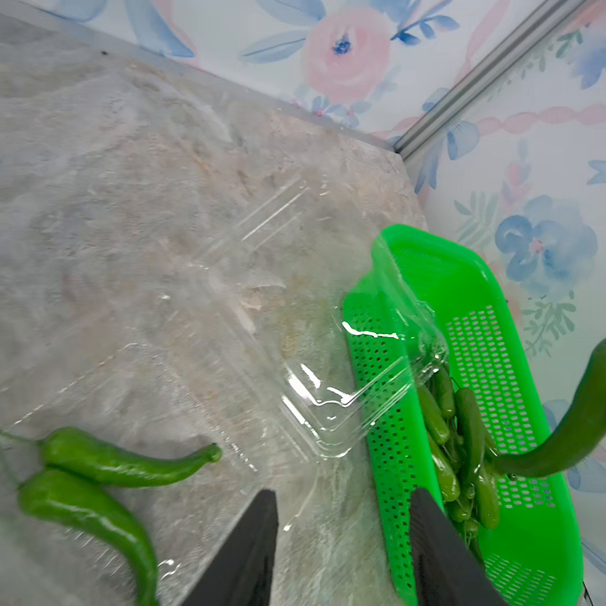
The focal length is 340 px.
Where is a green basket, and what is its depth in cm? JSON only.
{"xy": [532, 548], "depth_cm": 40.1}
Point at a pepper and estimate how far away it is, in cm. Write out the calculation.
Position in the image: (60, 497)
Endpoints: (33, 476), (156, 577)
Size in pixels = √((156 - 33)² + (577 - 476)²) = 159 px
Real size ≈ 8.7 cm
Distance from the camera = focal length · real size / size in pixels = 340 · 8.7 / 159 = 18.6 cm
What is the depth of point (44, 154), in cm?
24.4
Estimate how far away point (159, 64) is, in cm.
33.9
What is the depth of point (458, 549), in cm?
7.0
